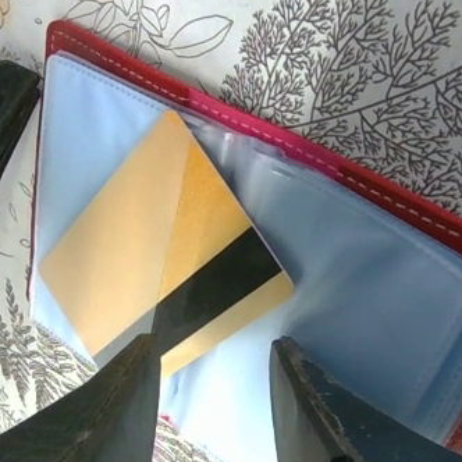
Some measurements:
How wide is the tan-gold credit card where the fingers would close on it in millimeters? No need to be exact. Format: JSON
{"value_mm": 55}
